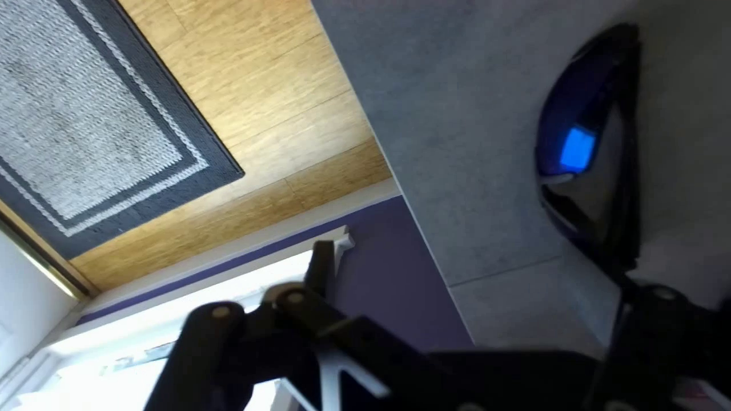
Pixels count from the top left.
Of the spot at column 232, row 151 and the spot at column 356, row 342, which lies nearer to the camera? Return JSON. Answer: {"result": "spot at column 356, row 342"}
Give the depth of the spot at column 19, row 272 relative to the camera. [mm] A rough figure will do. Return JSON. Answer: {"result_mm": 1332}
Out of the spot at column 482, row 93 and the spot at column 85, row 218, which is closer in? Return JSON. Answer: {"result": "spot at column 482, row 93"}
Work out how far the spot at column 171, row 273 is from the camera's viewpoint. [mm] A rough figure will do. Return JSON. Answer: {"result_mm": 1322}
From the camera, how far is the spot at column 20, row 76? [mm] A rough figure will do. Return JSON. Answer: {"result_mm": 1079}
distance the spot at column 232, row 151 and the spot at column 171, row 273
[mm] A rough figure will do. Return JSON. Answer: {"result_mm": 478}
